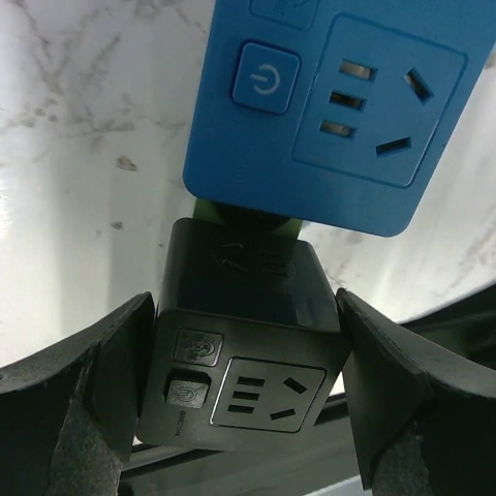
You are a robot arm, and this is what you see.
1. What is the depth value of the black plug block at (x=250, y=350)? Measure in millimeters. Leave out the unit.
117
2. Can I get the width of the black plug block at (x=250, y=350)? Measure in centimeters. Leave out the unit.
5.7
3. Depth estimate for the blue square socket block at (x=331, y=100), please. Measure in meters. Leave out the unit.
0.115
